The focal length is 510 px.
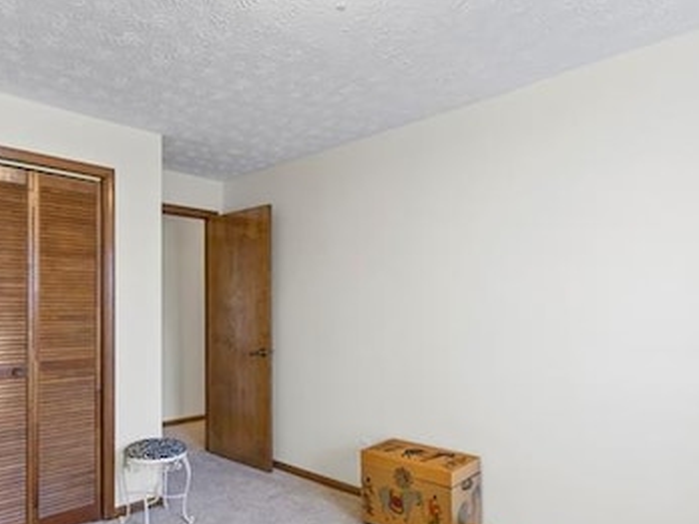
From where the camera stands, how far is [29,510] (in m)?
2.43

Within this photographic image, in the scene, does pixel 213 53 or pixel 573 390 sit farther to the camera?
pixel 573 390

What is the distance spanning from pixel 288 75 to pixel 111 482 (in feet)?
8.28

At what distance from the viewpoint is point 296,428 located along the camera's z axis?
12.6ft

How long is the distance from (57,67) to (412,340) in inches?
96.9

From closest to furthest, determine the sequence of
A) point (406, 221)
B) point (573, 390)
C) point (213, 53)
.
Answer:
point (213, 53)
point (573, 390)
point (406, 221)

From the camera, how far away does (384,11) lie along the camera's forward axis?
204 centimetres

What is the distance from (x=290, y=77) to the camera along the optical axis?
8.35 feet

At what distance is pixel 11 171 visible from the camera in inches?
99.0

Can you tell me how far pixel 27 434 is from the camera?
246 centimetres

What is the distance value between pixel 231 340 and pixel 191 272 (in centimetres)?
162

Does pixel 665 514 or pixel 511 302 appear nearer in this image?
pixel 665 514

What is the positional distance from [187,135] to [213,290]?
1486 millimetres

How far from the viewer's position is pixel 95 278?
2829mm

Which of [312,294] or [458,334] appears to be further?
[312,294]

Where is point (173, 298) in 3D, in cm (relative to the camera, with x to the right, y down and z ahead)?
(-197, 41, 536)

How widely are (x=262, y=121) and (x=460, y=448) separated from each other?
2.28 m

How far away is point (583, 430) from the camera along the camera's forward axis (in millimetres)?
2611

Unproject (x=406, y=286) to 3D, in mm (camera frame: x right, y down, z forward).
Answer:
(332, 166, 3292)

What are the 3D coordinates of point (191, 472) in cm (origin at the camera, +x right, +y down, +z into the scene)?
(-123, 163, 365)

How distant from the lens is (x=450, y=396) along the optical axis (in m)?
3.06

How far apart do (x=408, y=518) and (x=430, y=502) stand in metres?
0.18

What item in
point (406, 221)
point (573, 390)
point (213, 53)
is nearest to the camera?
point (213, 53)
